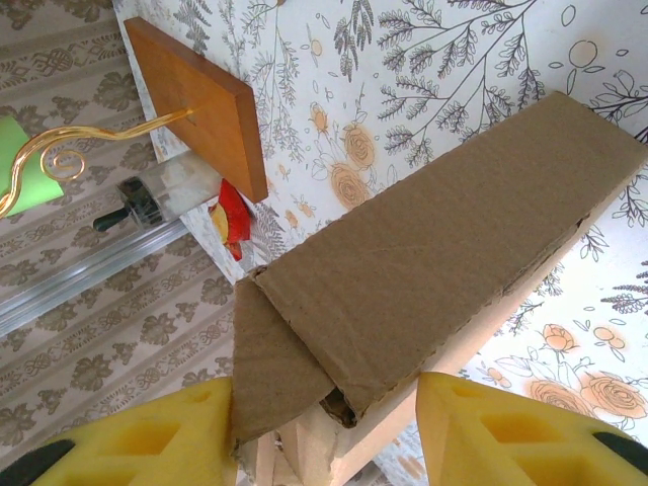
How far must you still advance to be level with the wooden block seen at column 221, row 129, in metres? 0.306m or so.
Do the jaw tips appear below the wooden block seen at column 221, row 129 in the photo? Yes.
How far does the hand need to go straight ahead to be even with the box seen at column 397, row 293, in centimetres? Approx. 0.9cm.
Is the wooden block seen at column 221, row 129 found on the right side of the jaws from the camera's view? No
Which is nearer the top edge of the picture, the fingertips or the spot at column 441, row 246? The spot at column 441, row 246 is nearer the top of the picture than the fingertips.
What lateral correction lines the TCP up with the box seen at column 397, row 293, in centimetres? From here, 1.5cm to the right.
